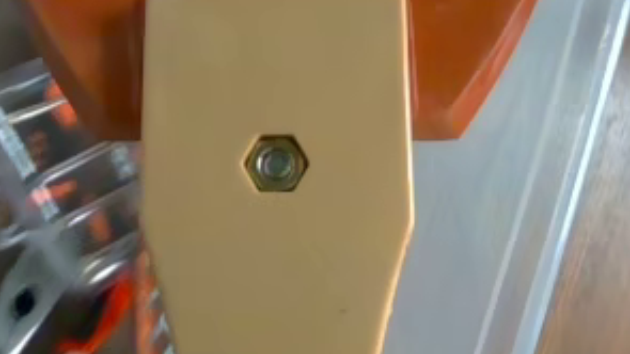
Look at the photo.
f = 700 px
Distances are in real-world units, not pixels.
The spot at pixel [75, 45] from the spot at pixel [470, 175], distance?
about 24.0 centimeters

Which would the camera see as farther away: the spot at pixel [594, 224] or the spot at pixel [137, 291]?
the spot at pixel [594, 224]

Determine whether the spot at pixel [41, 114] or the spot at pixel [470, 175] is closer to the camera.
the spot at pixel [41, 114]

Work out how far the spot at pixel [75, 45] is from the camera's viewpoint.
about 8.4 centimeters

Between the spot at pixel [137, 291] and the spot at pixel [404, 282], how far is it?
about 11.4 centimeters

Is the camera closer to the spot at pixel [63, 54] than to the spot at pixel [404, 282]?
yes

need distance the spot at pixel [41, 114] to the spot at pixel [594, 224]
about 24.8 centimeters

